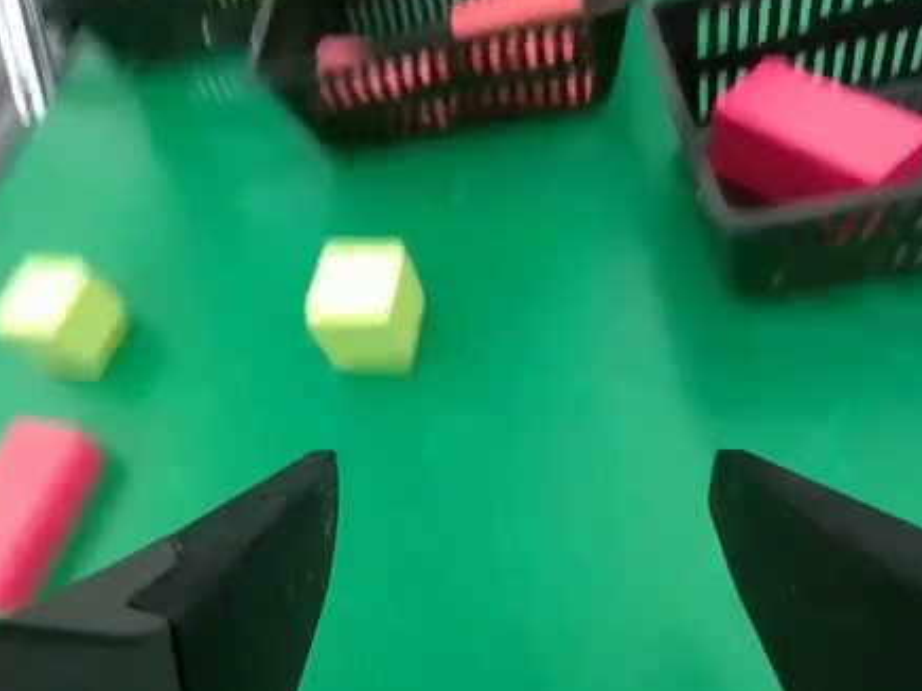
<question>Look at the magenta-red rectangular block at [810, 140]: is the yellow block at [363, 302] to its left or its right in the photo? Answer in JSON.</question>
<answer>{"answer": "left"}</answer>
<question>can you tell me if the magenta-red rectangular block at [810, 140] is down or up from the salmon-red bar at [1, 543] in the picture? Answer in JSON.</question>
<answer>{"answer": "up"}</answer>
<question>To reach the salmon-red bar, which way would the magenta-red rectangular block at [810, 140] need to slide across the image, right or left? Answer in JSON.</question>
<answer>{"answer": "left"}</answer>
<question>Considering only the image's vertical axis, to reach the yellow block at [363, 302], which way does the magenta-red rectangular block at [810, 140] need to move? Answer in JSON.</question>
<answer>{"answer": "down"}</answer>
<question>Does moving the gripper forward 12 cm result in the fingertips passing the salmon-red bar? Answer in JSON.</question>
<answer>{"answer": true}</answer>
